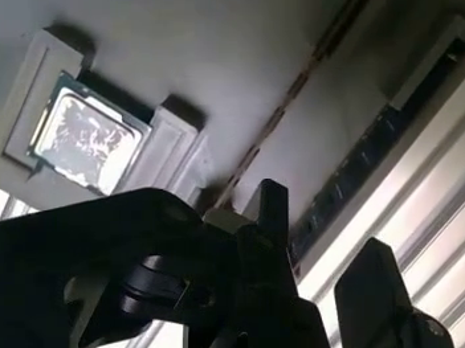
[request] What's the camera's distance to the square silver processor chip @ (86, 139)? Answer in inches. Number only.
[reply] 7.7
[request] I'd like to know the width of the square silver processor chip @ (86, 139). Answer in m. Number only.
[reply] 0.036
